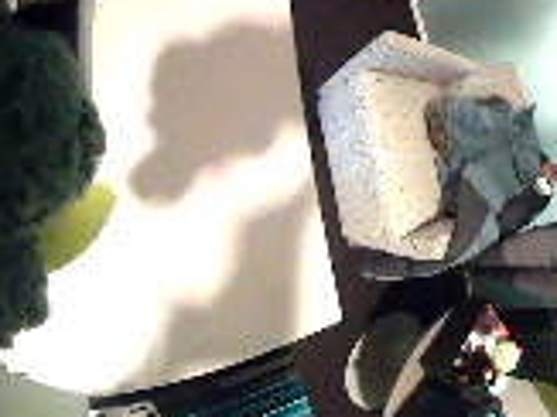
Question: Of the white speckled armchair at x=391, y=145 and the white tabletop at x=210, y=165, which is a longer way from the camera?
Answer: white speckled armchair

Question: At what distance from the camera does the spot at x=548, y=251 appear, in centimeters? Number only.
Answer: 64.0

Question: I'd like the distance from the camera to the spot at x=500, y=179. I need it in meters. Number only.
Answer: 0.783

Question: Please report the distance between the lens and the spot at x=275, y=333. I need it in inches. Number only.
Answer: 13.8

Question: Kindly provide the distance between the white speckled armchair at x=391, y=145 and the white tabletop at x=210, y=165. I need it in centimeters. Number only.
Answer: 73.2

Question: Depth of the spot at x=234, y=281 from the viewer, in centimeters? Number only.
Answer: 33.6

